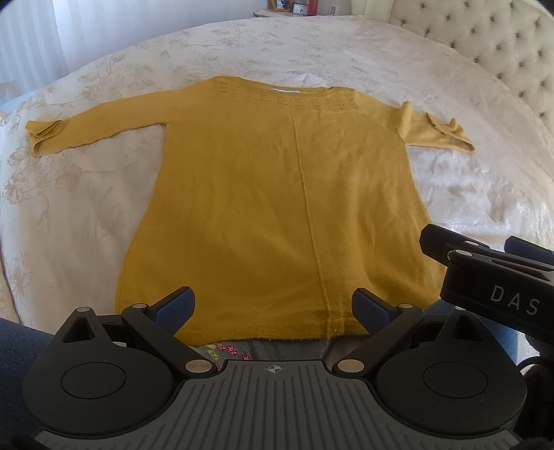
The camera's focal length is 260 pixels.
Q1. Does the surface at column 305, row 255 sit beyond the 5 in mark from the camera?
A1. yes

Q2. Work out whether the surface at column 109, row 268 or the surface at column 342, row 423 is the more distant one.
A2. surface at column 109, row 268

Q3. How far does the surface at column 54, row 234 sit from the surface at column 342, row 423, in inches? Leave out the unit.
A3. 14.7

Q4. For this image, determine the depth of the surface at column 368, row 281. (Unit: inches) Leave out the unit.
A4. 10.2

Q5. From this vantage point, how far off is the surface at column 145, row 152, in inches? Leave out the unit.
A5. 13.1

Q6. What is the Euclidean distance between the surface at column 109, row 268 and the surface at column 145, row 152, in inches? Leave out the unit.
A6. 7.3

